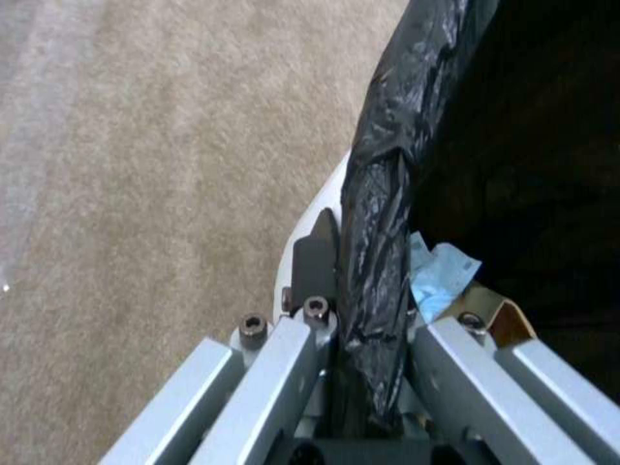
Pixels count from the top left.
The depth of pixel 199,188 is 389 mm.
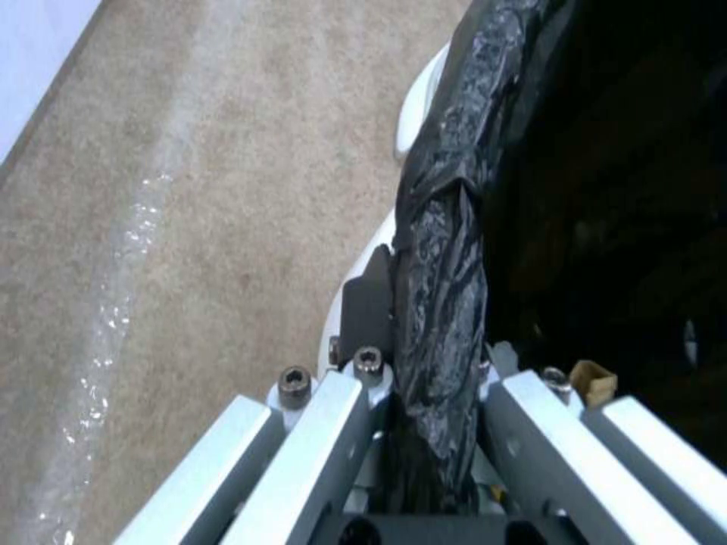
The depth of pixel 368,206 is 550 mm.
